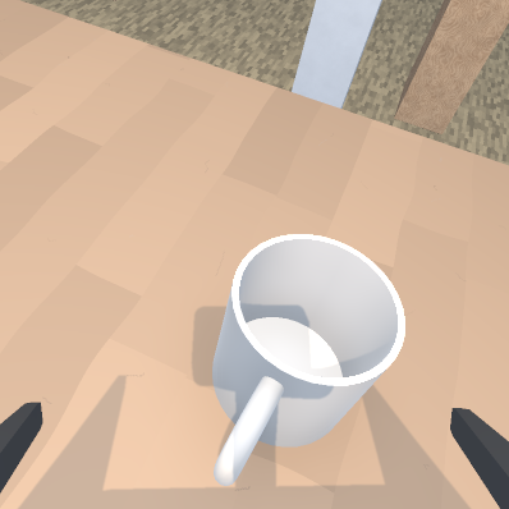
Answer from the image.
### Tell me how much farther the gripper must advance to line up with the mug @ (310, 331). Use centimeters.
14.5 cm

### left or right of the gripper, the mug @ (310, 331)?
right

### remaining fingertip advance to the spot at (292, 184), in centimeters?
25.0 cm

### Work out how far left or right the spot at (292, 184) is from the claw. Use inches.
1.5 in right

